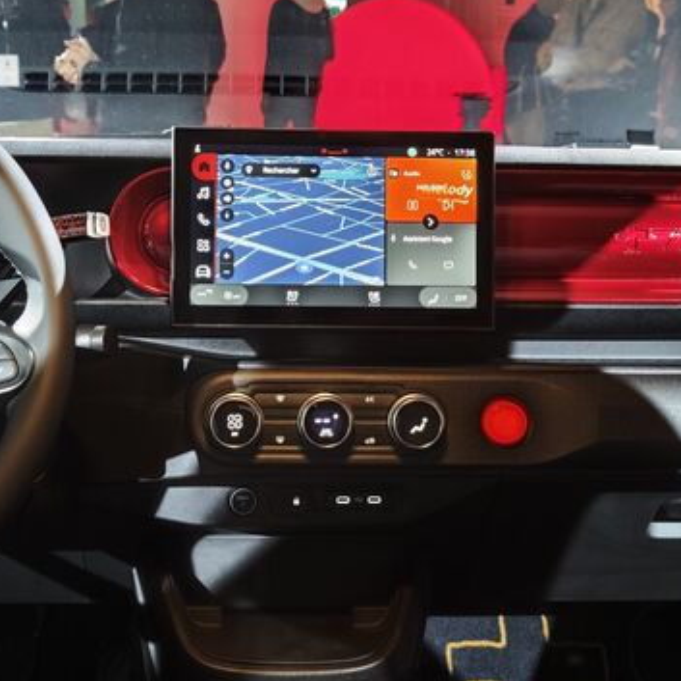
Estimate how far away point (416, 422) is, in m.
0.857
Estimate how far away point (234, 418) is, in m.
0.853
